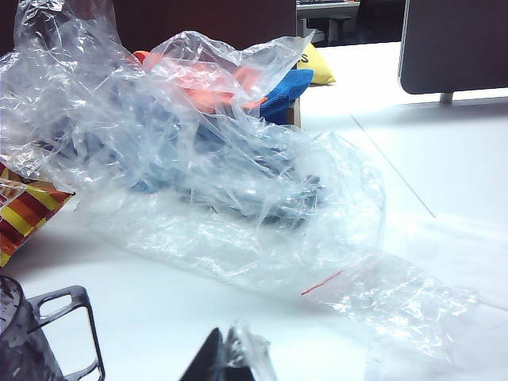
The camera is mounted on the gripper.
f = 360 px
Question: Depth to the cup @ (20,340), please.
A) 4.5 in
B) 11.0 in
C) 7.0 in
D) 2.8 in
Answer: C

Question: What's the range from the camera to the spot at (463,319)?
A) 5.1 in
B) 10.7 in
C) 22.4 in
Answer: B

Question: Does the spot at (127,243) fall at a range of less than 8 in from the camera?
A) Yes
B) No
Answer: B

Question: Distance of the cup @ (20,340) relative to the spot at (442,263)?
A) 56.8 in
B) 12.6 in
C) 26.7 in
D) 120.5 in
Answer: B

